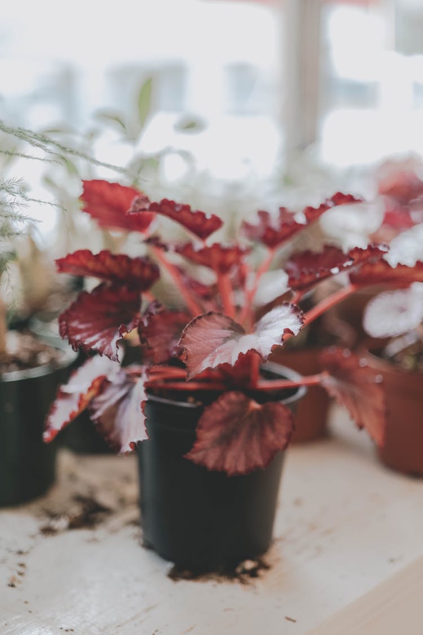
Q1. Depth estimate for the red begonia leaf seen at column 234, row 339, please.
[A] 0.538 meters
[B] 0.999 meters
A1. [A]

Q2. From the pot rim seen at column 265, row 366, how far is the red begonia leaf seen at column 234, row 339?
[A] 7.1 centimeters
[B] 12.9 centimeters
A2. [B]

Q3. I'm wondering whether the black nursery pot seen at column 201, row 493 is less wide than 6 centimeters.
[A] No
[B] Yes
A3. [A]

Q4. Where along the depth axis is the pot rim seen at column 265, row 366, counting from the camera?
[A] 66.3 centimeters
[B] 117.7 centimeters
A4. [A]

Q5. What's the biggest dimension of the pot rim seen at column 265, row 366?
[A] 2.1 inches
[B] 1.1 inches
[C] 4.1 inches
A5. [C]

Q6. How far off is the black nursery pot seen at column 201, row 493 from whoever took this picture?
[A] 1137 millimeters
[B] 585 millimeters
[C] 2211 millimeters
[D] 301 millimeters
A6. [B]

